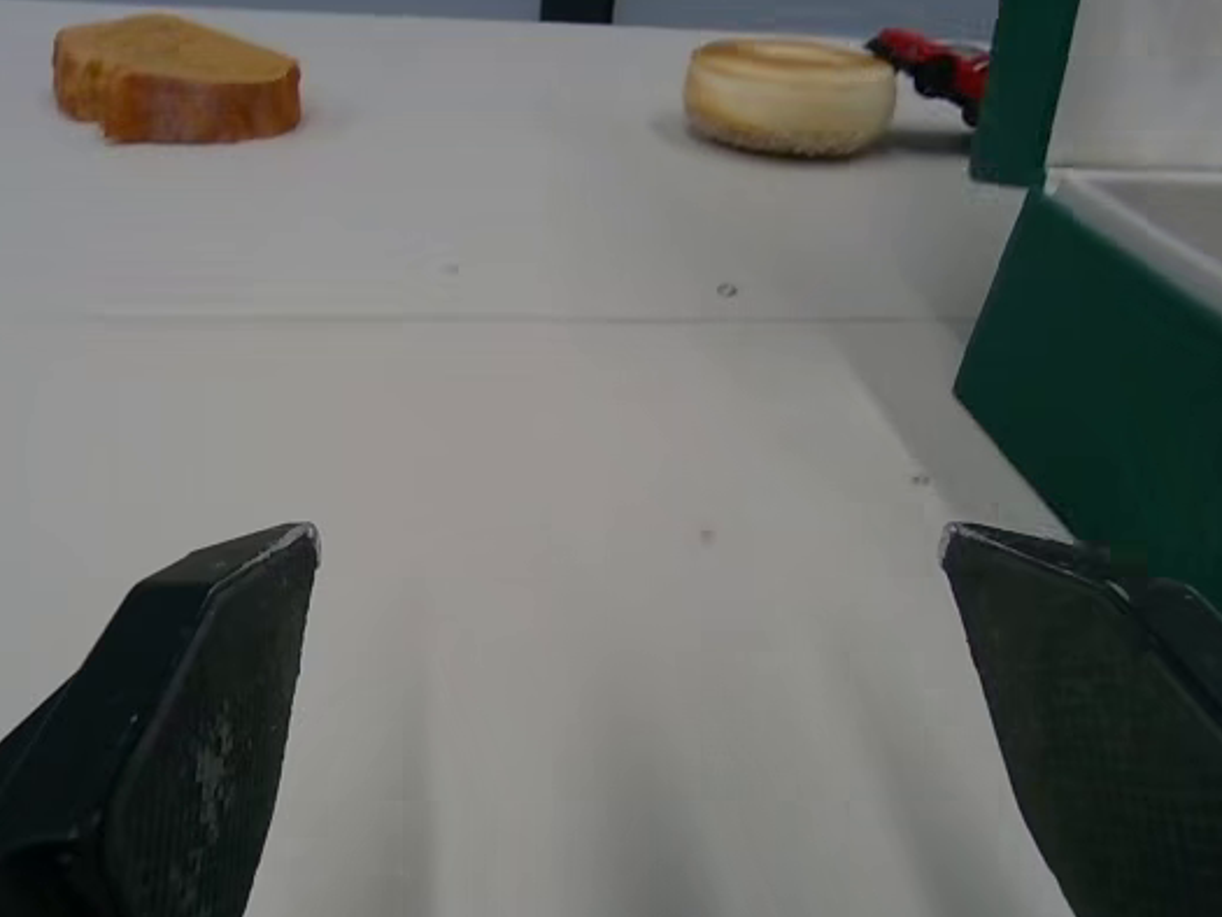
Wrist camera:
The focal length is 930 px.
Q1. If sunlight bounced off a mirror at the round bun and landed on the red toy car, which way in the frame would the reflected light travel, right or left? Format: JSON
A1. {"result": "right"}

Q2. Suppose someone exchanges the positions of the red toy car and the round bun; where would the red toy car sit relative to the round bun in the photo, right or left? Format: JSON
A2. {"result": "left"}

